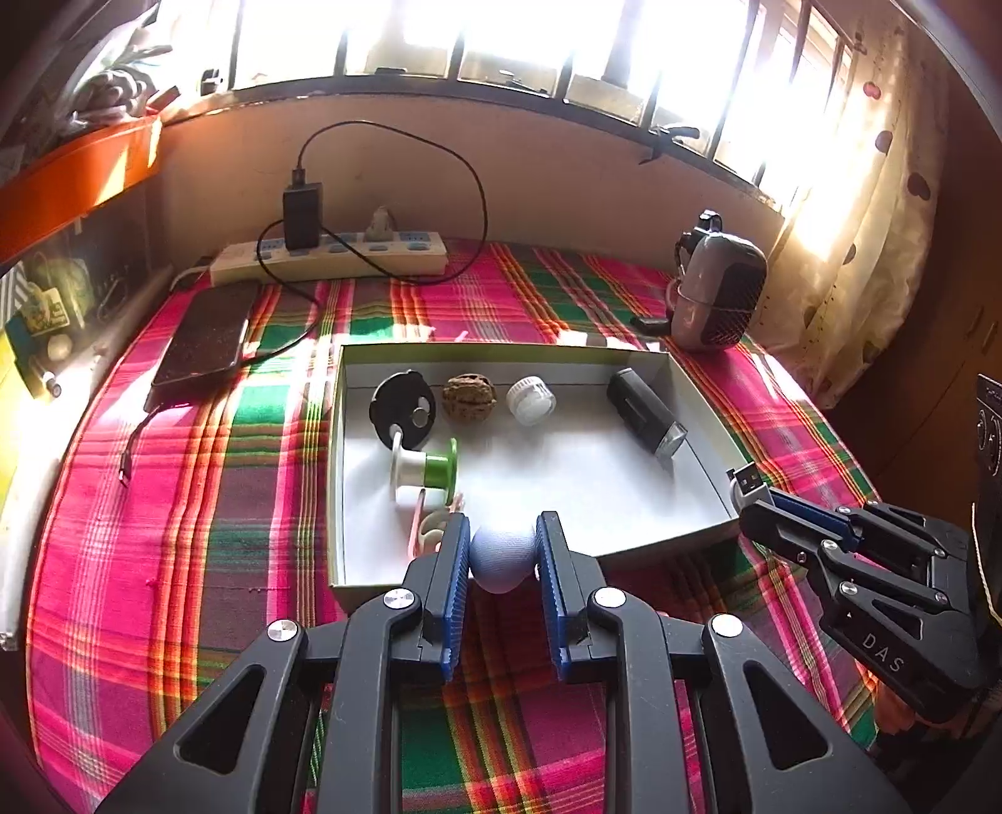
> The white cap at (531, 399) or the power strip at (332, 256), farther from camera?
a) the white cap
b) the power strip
b)
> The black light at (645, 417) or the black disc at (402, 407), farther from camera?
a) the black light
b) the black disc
a)
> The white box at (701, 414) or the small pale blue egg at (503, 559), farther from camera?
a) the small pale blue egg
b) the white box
b)
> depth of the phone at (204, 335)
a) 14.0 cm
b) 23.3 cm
b)
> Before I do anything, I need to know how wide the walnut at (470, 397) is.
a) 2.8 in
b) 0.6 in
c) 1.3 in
c)
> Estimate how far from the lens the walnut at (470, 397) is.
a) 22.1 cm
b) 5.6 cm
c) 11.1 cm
a)
